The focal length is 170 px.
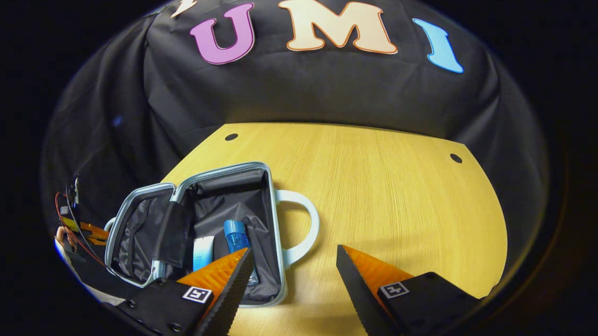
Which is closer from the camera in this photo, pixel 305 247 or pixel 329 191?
pixel 305 247

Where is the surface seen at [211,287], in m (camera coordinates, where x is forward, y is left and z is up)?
(0.068, 0.053, -0.081)

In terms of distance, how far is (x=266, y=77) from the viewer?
0.539 meters

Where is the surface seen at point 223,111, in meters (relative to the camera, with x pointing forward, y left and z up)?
(0.688, 0.341, 0.302)

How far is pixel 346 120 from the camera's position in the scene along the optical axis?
614 mm

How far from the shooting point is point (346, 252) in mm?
121

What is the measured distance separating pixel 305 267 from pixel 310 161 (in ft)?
1.054

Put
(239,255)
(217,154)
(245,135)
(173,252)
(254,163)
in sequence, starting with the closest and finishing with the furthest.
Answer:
(239,255) < (173,252) < (254,163) < (217,154) < (245,135)

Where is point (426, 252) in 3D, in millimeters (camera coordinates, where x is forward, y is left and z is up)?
(223, -256, -180)

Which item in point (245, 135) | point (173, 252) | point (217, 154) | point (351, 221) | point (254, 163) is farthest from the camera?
point (245, 135)

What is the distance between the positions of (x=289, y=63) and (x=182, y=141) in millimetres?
786

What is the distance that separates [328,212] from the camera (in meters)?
0.339

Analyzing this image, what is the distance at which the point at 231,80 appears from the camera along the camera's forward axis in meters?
0.564

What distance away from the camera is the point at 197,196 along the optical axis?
36.5 cm

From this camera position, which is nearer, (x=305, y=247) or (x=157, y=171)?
(x=305, y=247)

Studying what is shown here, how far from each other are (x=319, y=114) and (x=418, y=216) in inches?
20.25

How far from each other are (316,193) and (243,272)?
29.5 cm

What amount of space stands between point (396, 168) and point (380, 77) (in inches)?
13.78

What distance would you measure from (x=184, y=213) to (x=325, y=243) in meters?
0.298

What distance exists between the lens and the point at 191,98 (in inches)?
25.23

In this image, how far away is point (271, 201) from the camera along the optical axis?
0.917 ft

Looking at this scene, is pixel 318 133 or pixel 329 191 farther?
pixel 318 133

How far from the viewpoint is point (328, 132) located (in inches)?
24.04
